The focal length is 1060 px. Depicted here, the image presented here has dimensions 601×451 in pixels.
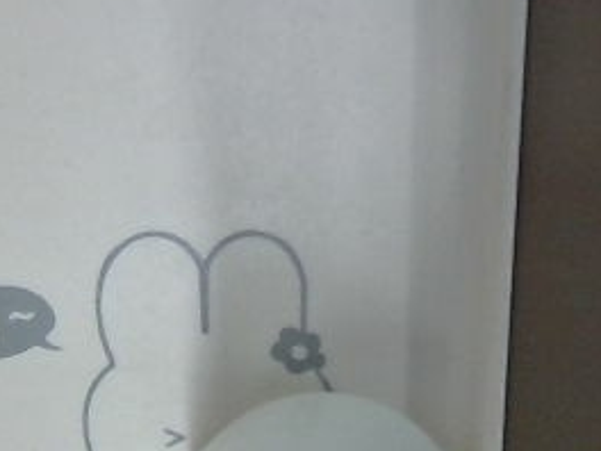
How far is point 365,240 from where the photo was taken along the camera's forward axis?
0.670 ft

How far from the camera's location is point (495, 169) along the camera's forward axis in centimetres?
19.8

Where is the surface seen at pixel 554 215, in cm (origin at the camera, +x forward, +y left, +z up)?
(20.3, -4.9, 0.2)

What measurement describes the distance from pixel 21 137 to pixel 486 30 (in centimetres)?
9.0

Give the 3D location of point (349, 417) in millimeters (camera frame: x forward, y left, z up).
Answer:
(195, -9, -36)

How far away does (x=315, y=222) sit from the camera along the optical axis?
205 mm

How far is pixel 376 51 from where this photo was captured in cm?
19.8

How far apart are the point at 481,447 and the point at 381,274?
40mm

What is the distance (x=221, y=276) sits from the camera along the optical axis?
0.21 meters

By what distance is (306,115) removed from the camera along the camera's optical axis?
0.20 meters

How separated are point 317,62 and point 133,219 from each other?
47 millimetres

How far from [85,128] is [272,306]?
0.05 meters

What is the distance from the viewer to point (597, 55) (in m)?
0.20

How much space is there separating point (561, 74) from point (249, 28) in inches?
2.30

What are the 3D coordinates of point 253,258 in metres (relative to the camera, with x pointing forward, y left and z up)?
(0.207, 0.009, -0.007)

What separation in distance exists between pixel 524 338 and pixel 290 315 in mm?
47

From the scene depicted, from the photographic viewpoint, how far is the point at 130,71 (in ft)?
0.67

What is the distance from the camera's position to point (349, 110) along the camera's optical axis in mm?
200
